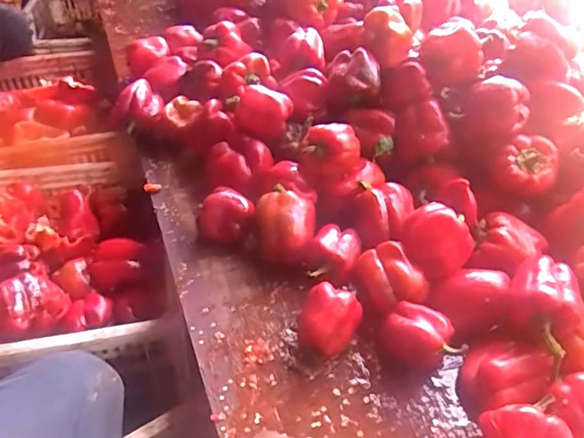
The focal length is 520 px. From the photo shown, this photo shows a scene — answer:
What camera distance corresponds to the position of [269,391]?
569 millimetres

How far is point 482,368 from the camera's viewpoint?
1.819 feet

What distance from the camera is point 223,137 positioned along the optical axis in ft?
2.594

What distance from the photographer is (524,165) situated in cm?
68.1

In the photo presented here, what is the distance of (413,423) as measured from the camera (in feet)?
1.809

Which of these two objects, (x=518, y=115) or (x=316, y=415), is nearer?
(x=316, y=415)

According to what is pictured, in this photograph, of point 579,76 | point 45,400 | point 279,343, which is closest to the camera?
point 45,400

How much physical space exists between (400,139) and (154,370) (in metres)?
0.511

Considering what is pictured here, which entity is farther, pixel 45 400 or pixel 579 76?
pixel 579 76

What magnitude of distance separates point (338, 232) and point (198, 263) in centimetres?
19.3

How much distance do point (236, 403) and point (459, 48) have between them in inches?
21.61

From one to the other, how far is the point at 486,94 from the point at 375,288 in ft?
1.016

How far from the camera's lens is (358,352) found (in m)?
0.606

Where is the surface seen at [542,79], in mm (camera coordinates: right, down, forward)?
(344, -192, 718)

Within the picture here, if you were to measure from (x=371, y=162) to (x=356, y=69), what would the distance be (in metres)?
0.140

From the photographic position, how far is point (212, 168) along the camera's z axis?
0.743 metres

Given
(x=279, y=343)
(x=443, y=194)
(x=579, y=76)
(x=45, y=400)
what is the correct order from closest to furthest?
(x=45, y=400) → (x=279, y=343) → (x=443, y=194) → (x=579, y=76)

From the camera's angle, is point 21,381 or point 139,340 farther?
point 139,340

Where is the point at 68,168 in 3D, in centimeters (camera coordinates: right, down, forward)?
(-38.8, -8.7, 89.4)

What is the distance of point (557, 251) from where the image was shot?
0.667 m

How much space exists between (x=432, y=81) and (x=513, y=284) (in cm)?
31.7

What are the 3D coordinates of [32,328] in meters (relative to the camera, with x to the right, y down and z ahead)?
(-0.344, 0.145, 0.681)

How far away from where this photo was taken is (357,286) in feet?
2.077
